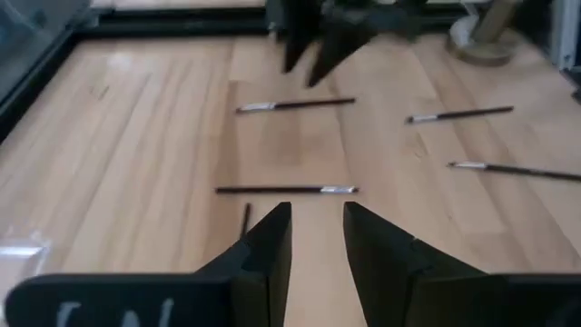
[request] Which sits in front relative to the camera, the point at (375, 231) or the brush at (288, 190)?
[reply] point at (375, 231)
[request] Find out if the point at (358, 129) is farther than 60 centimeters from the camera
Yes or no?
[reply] No.
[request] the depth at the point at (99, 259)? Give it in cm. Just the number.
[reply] 24.7
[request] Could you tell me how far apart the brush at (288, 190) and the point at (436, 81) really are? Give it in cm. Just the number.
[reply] 27.2
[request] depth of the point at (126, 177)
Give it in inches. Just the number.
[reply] 11.8
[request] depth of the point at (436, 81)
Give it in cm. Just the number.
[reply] 40.4
